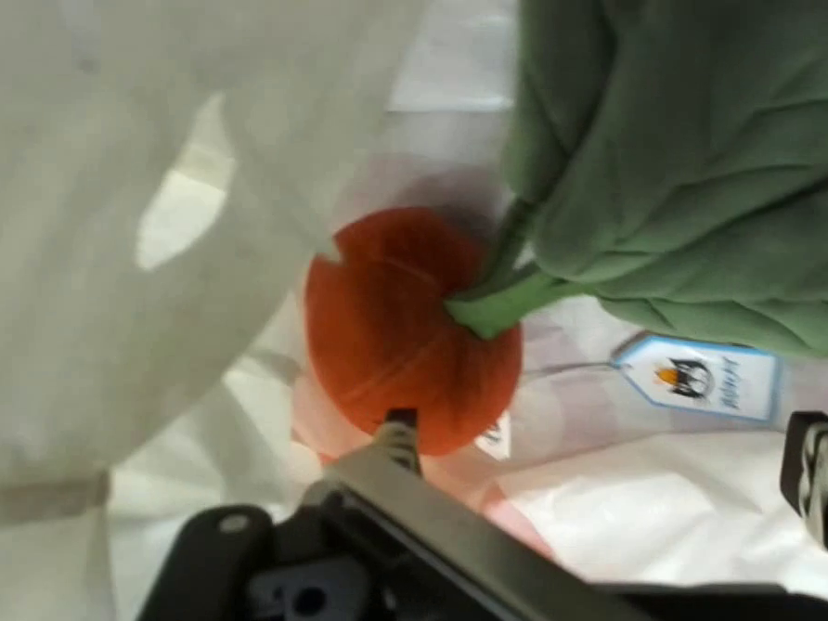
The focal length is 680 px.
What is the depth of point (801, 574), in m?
0.223
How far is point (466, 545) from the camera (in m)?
0.094
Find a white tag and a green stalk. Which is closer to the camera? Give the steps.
White tag: at (689, 374), depth ≈ 21.3 cm
Green stalk: at (491, 307), depth ≈ 18.2 cm
Depths: 18.2 < 21.3
Closer: green stalk
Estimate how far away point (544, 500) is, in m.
0.256
